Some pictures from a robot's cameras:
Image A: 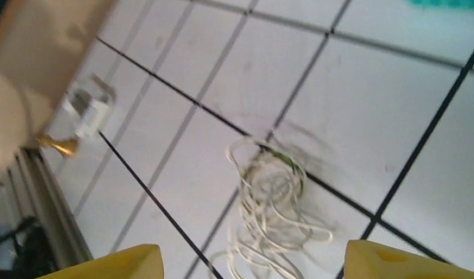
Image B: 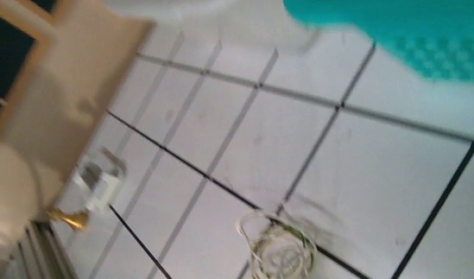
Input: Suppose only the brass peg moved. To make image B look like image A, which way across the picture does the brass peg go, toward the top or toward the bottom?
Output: toward the top
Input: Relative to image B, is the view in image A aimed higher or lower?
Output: lower
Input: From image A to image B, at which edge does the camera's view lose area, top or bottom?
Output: bottom
